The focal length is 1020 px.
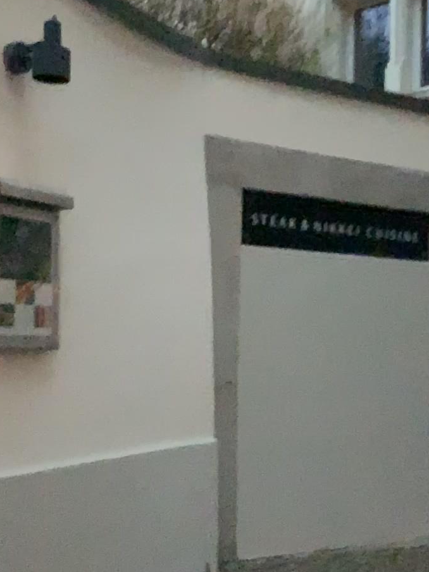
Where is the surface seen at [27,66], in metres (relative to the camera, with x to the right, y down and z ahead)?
(-0.65, -0.76, 3.54)

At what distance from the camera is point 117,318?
4232mm

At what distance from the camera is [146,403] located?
172 inches

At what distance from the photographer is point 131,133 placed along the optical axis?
442 cm

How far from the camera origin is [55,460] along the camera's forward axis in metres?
3.78

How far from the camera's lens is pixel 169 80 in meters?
4.68

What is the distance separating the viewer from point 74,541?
3.85 m

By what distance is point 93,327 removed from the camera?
4.08 metres

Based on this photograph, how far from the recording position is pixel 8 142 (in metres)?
3.59

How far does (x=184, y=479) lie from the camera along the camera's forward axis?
15.1 ft
